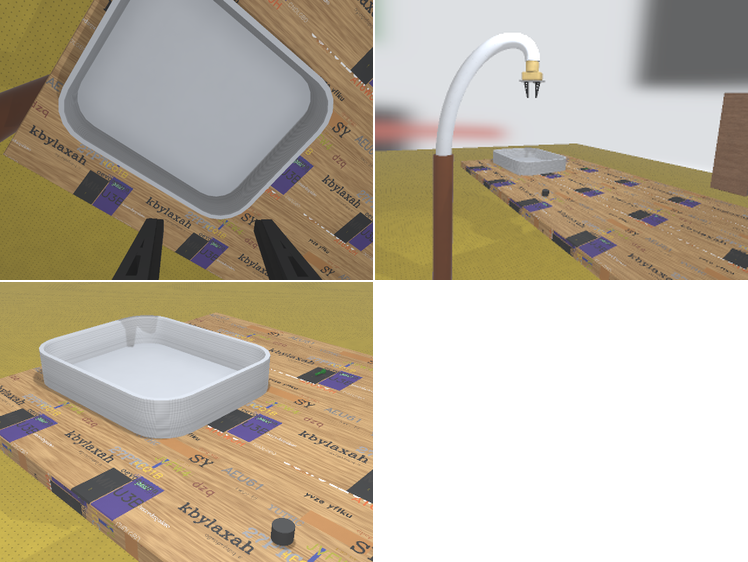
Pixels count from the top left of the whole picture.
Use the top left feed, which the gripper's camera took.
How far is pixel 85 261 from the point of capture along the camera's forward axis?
1426mm

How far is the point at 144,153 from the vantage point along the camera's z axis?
0.445 meters

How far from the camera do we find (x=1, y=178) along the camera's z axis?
4.026 ft

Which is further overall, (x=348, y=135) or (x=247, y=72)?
(x=348, y=135)

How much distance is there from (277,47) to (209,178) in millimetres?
231

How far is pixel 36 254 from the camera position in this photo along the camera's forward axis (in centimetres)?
140.1

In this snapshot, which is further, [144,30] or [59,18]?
[59,18]

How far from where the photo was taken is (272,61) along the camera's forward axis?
39.6 cm

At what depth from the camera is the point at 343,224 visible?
1.698ft

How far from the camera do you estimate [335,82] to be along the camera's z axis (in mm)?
414

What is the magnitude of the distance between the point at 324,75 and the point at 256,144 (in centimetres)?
14.2

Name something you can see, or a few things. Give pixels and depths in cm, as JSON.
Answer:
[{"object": "bin", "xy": [194, 101], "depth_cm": 41.5}]

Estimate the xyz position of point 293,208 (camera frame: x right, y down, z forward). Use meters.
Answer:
(0.195, 0.126, 0.500)

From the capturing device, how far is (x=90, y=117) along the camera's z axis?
41.9 cm

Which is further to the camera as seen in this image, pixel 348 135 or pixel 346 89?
pixel 348 135

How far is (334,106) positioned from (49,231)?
1378 millimetres

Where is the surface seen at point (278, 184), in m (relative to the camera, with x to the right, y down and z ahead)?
(0.161, 0.077, 0.479)

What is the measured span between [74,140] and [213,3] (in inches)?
11.40
